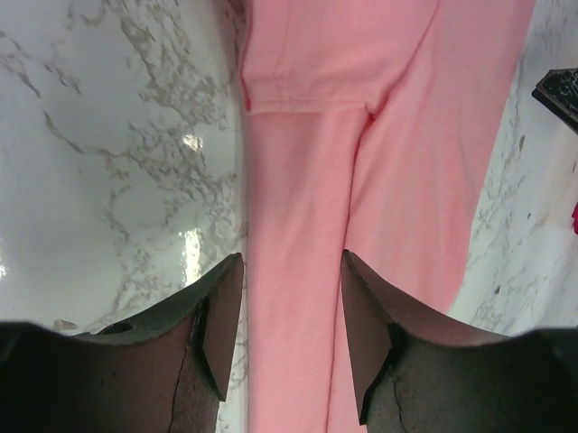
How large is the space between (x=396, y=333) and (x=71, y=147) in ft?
0.411

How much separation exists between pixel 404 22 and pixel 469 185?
0.144 meters

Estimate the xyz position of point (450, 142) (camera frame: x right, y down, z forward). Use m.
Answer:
(0.103, -0.050, 0.233)

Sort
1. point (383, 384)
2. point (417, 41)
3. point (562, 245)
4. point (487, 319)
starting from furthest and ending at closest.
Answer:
point (562, 245) > point (487, 319) > point (417, 41) > point (383, 384)

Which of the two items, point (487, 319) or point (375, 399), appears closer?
point (375, 399)

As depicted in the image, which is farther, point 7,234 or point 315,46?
point 315,46

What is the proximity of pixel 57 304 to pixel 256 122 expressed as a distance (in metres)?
0.113

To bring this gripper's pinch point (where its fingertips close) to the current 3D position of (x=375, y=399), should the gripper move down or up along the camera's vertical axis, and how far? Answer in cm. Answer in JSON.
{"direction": "down", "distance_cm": 2.7}

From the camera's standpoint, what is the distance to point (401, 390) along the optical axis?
0.219 ft

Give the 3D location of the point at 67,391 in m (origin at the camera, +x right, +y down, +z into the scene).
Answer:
(-0.026, 0.020, 0.041)

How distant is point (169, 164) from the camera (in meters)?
0.148

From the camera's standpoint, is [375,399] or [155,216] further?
[155,216]

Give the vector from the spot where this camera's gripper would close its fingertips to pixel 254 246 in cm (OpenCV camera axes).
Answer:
(-1.9, -0.4, 3.6)

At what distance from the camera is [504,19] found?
22.6cm

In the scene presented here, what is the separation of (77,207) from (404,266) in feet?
0.680

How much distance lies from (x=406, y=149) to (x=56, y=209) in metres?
0.177

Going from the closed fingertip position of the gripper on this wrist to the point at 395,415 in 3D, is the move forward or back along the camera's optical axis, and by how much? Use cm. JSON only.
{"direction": "back", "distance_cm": 7.7}

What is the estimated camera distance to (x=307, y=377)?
0.796ft

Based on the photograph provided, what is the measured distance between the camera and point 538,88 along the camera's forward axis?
217mm

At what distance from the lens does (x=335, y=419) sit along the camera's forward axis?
28.2 cm

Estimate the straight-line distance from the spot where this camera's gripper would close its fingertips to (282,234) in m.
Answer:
0.043

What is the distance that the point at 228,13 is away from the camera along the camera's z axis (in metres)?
0.139

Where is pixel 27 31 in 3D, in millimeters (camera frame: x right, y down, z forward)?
(-84, -59, 110)

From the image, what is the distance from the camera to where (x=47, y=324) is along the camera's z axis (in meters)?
0.144

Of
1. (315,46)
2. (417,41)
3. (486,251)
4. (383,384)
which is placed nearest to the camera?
(383,384)

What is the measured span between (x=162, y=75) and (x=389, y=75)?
10.9cm

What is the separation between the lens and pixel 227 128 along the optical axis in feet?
0.509
